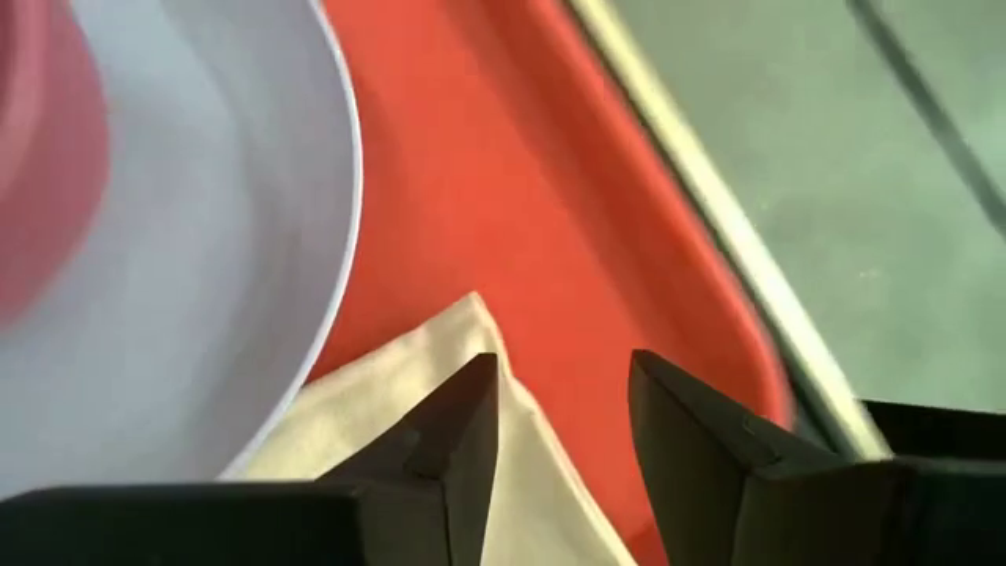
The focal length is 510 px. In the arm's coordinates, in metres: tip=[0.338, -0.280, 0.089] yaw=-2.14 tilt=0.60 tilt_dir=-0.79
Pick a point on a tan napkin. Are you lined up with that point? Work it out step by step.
Tan napkin: at (378, 411)
Spot straight below the gripper: (511, 384)
Offset right in the picture ≈ -0.046 m
Offset up in the picture ≈ -0.009 m
Picture right, in the arm's axes = (cos(yaw), sin(yaw)) = (cos(-2.14), sin(-2.14)) = (-0.539, -0.842)
Picture up, in the arm's axes = (-sin(yaw), cos(yaw)) = (0.842, -0.539)
Move = offset right · picture right + offset up · picture up = -0.046 · (-0.539, -0.842) + (-0.009) · (0.842, -0.539) = (0.017, 0.044) m
Goal = tip + move = (0.338, -0.280) + (0.017, 0.044) = (0.355, -0.236) m
Length of the move = √(0.017² + 0.044²) = 0.047 m
Lined up (within 0.02 m)? 0.047 ≥ 0.02, so no
